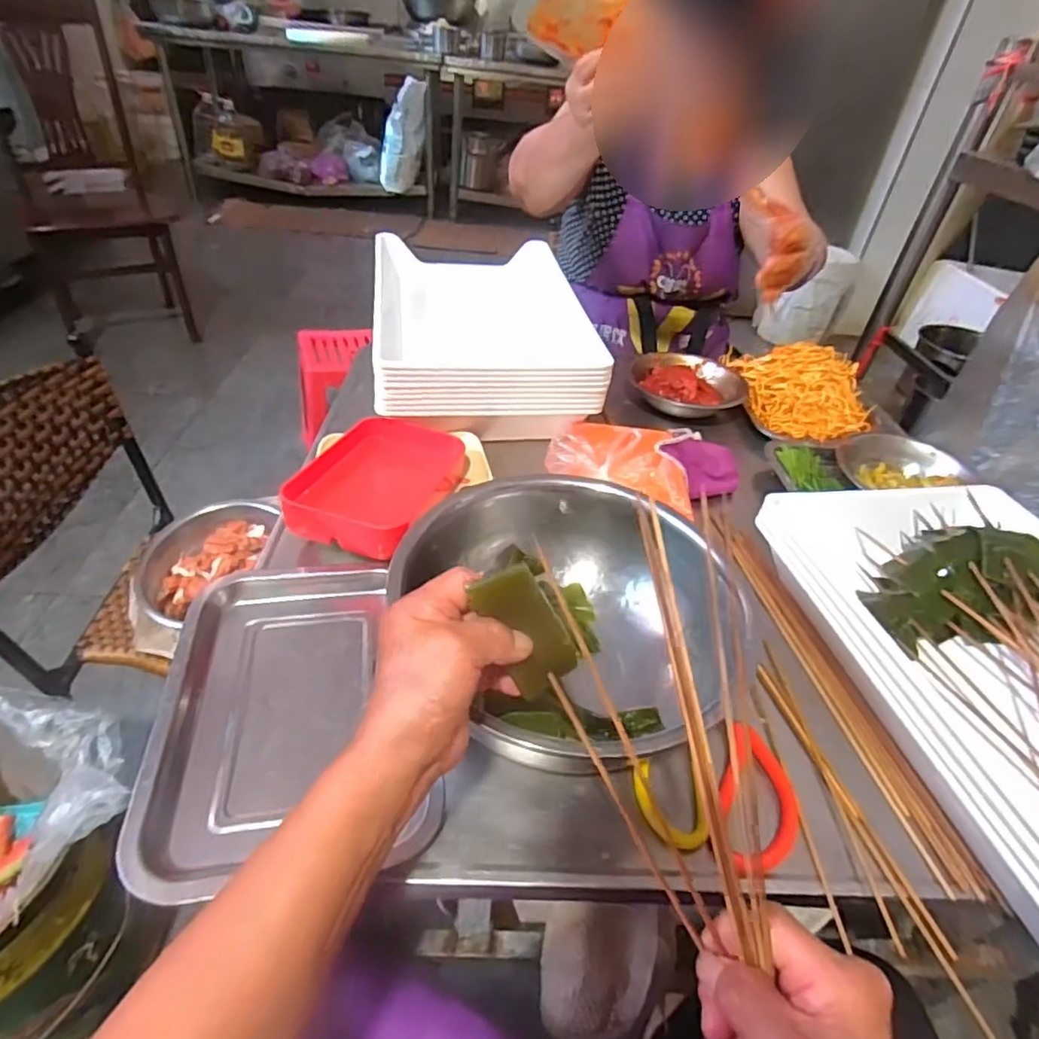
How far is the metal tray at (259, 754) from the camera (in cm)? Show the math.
Endpoints: (301, 572), (198, 904)
Actual size ≈ 25.6 cm
Size in pixels = √((301 − 198)² + (904 − 572)²) = 348 px
Focal length ≈ 600 px
Distance = focal length × actual size / size in pixels = 600 × 25.6 / 348 = 44.1 cm
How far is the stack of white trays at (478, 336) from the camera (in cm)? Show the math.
Endpoints: (372, 359), (614, 360)
Actual size ≈ 32.2 cm
Size in pixels = √((614 − 372)² + (360 − 359)²) = 242 px
Distance = focal length × actual size / size in pixels = 600 × 32.2 / 242 = 79.8 cm
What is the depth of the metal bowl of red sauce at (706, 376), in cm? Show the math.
Endpoints: (630, 379), (748, 396)
Actual size ≈ 16.9 cm
Size in pixels = √((748 − 630)² + (396 − 379)²) = 119 px
Distance = focal length × actual size / size in pixels = 600 × 16.9 / 119 = 85.2 cm
